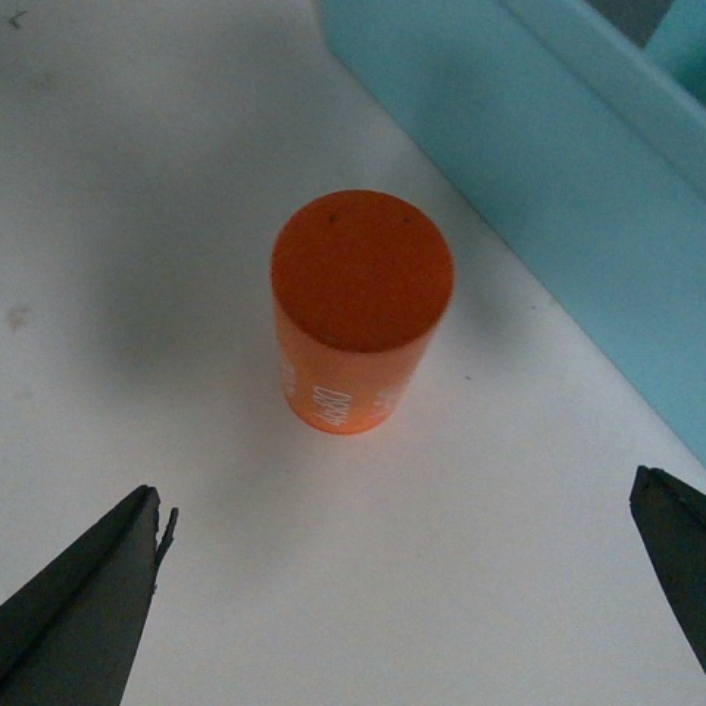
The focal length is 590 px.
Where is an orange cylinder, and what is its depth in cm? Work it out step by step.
Position in the image: (362, 275)
Edges: (271, 269), (424, 347)
Size in the image = √((424 - 271)² + (347 - 269)²) = 172 px
Actual size ≈ 4.2 cm
Depth = focal length · actual size / size in the image = 590 · 4.2 / 172 = 14.4 cm
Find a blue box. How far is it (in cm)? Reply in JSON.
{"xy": [630, 199], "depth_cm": 16.0}
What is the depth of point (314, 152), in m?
0.252
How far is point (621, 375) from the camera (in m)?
0.224
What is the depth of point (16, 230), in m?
0.230
